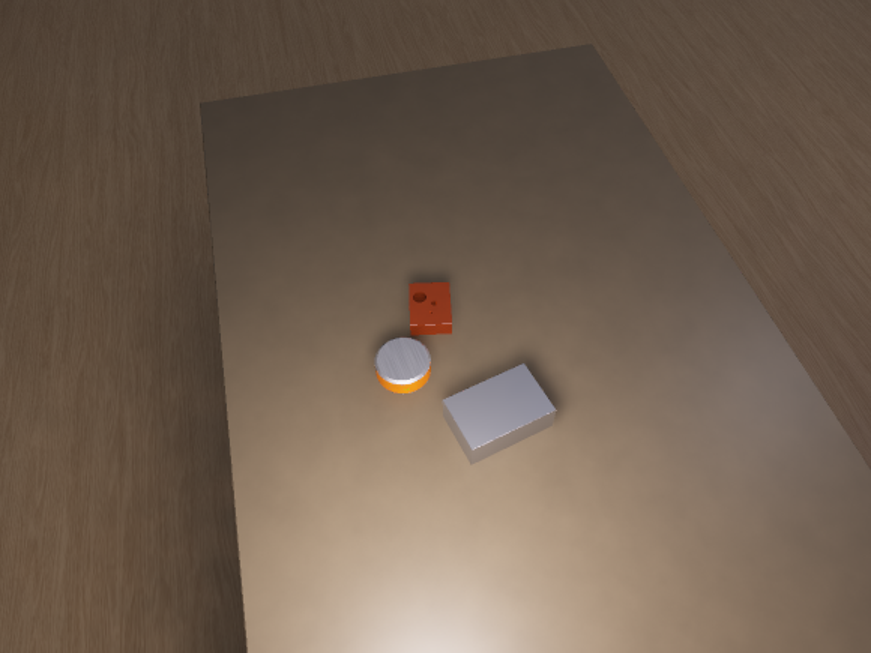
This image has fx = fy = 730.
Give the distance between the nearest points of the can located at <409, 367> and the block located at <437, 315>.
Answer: 25mm
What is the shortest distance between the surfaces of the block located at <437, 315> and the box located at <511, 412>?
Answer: 126mm
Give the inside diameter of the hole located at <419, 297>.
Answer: 22mm
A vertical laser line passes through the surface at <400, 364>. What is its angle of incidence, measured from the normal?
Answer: 0 deg
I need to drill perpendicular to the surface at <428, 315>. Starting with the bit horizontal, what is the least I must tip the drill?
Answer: 89 deg
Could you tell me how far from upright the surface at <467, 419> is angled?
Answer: 90 deg
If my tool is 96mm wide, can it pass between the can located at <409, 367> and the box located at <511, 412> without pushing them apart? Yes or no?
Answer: No
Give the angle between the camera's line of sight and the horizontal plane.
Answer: 54 deg
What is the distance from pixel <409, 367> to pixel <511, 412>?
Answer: 170mm
